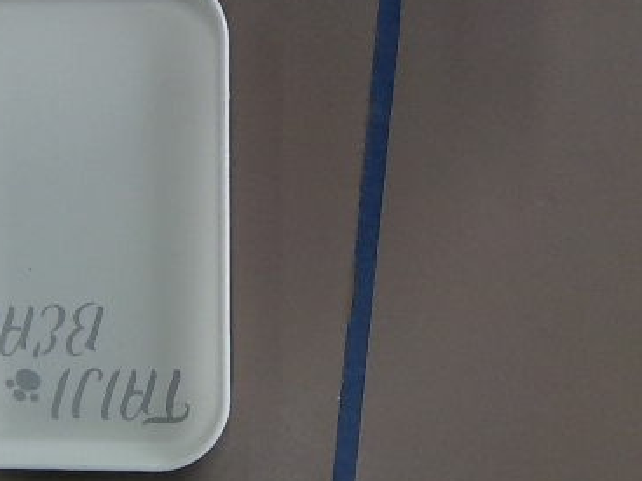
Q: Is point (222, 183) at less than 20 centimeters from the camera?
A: No
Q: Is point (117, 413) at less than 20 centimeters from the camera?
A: No
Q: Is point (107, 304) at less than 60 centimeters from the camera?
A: Yes
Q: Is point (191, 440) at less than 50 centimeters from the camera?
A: Yes
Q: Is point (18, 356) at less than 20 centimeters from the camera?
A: No
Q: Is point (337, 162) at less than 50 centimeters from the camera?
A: Yes
